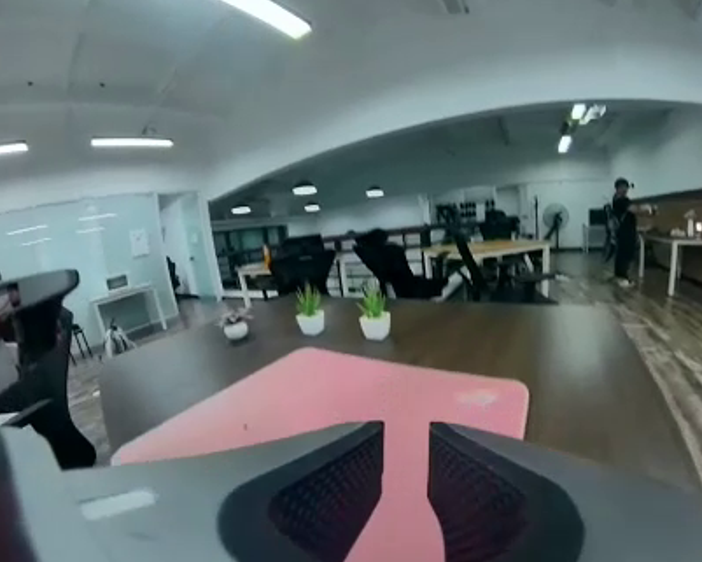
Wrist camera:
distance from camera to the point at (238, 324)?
0.68 metres
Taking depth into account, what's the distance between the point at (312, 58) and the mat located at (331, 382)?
4.05 metres
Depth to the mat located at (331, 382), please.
0.40 metres
